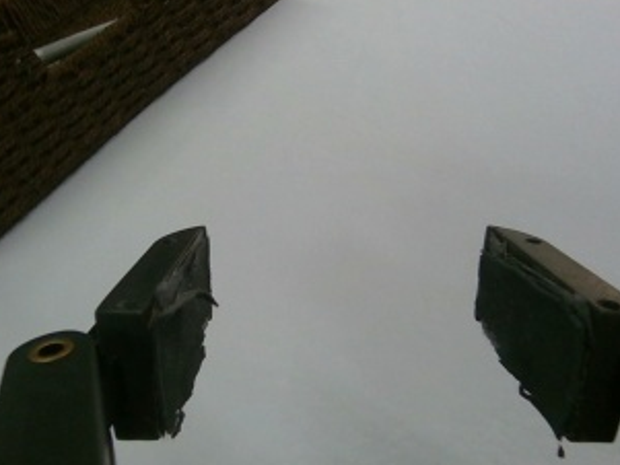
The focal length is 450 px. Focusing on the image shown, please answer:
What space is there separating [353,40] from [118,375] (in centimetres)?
33.9

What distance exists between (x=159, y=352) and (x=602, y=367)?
70mm

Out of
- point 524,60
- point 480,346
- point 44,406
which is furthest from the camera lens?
point 524,60

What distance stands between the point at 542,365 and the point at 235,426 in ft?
0.530

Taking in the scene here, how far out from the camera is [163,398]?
0.073 m

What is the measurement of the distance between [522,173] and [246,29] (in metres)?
0.285

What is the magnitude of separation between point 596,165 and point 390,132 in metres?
0.115

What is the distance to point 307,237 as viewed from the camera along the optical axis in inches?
10.11

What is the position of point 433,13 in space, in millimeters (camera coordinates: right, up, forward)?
(96, 170, 346)

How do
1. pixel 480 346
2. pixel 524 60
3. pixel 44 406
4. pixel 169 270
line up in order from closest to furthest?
1. pixel 44 406
2. pixel 169 270
3. pixel 480 346
4. pixel 524 60

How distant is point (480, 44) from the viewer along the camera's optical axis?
31.0 centimetres

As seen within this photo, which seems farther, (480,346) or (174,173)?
(174,173)

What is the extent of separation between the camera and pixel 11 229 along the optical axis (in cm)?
33.4

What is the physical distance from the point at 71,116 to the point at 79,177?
0.047 meters

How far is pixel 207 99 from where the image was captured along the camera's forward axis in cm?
36.1

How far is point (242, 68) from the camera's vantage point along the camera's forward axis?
373 mm

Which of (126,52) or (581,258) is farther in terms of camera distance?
(126,52)

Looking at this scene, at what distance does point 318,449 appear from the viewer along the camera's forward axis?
191 millimetres

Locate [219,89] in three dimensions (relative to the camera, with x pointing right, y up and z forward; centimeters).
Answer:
(-7.4, 11.7, 36.5)

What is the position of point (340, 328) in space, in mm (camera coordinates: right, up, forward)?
(15, -47, 220)

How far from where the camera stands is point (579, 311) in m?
0.071

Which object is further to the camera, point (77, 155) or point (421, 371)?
point (77, 155)

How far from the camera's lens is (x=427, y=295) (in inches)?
8.56
